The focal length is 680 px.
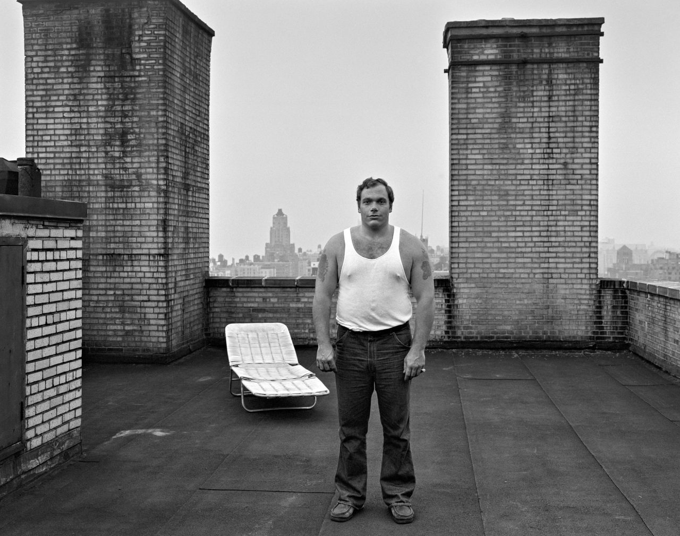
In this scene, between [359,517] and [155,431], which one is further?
[155,431]

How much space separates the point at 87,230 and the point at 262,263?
3260 millimetres

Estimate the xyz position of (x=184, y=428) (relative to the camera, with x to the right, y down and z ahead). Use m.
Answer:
(-1.39, 1.43, 6.09)

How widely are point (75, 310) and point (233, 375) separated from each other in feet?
10.9

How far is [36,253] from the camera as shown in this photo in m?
4.80

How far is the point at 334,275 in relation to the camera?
13.8 ft

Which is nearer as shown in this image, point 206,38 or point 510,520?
point 510,520

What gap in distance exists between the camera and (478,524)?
398 centimetres

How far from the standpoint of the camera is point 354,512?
13.5ft

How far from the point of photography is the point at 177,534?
3.84m

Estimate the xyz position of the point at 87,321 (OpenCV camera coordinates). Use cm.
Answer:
(-342, 73, 927)

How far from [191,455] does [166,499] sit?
3.05 feet

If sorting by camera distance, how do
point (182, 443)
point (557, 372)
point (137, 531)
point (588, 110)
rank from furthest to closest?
point (588, 110)
point (557, 372)
point (182, 443)
point (137, 531)

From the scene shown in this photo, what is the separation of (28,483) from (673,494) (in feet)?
14.0

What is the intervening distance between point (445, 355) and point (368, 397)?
579 centimetres

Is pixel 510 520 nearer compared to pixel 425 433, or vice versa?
pixel 510 520

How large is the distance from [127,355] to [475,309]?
198 inches

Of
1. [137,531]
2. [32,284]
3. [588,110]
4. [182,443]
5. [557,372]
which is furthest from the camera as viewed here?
[588,110]

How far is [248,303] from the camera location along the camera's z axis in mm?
10578

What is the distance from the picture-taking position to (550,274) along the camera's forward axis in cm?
1014

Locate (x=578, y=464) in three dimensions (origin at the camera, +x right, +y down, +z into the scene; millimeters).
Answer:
(1754, 1446, 5023)

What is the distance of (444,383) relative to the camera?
7.89 m

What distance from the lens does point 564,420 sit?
20.6ft
